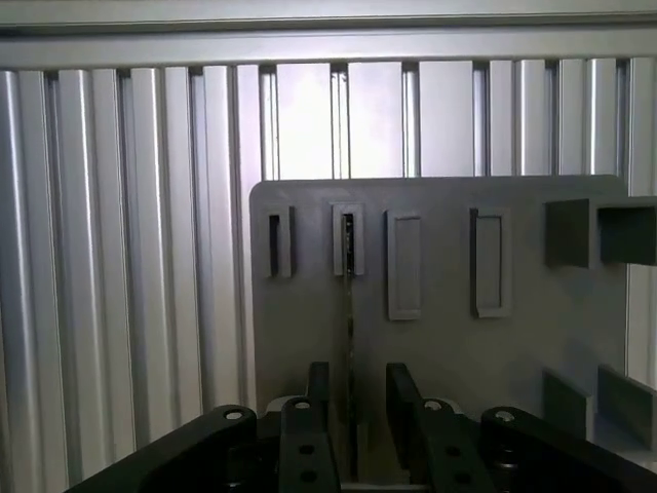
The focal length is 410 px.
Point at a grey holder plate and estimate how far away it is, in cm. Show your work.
Position in the image: (459, 298)
Edge pixels: (255, 332), (624, 325)
Apparent size = √((624 - 255)² + (332 - 325)²) = 369 px
Actual size ≈ 20.8 cm
Depth = focal length · actual size / apparent size = 410 · 20.8 / 369 = 23.1 cm
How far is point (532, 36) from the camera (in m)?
0.223
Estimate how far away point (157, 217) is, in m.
0.225
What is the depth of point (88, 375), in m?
0.228
